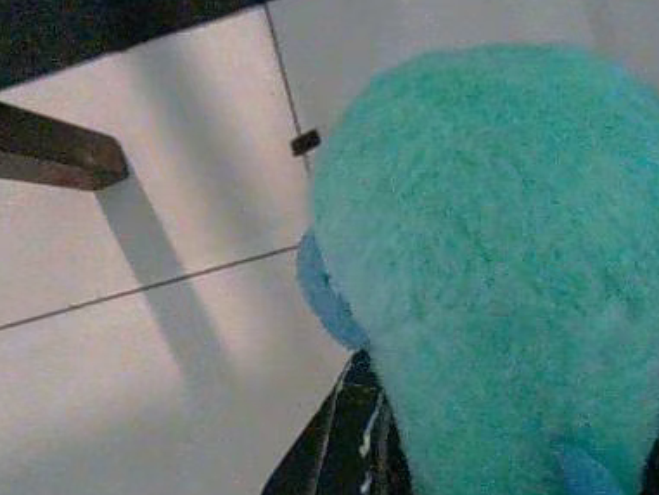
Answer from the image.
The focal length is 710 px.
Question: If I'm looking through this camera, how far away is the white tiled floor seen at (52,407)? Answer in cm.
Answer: About 69cm.

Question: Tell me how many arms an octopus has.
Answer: An octopus has eight arms.

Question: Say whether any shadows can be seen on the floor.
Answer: Yes, there are shadows.

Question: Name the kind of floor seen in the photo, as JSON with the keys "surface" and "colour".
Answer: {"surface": "tiled floor", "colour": "white"}

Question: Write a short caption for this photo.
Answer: Fuzzy plush object above a tiled floor

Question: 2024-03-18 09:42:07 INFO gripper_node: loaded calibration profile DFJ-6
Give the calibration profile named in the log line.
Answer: DFJ-6

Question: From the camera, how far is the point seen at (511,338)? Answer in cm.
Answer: About 7cm.

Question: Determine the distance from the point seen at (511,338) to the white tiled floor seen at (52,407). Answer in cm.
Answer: About 70cm.

